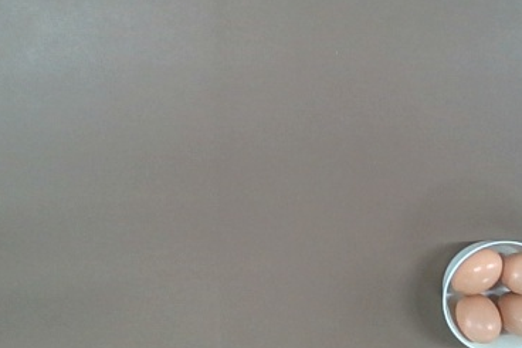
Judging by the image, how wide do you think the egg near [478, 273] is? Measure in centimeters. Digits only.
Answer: 3.8
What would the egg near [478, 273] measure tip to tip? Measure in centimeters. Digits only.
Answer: 5.5
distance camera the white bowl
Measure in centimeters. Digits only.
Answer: 55.2
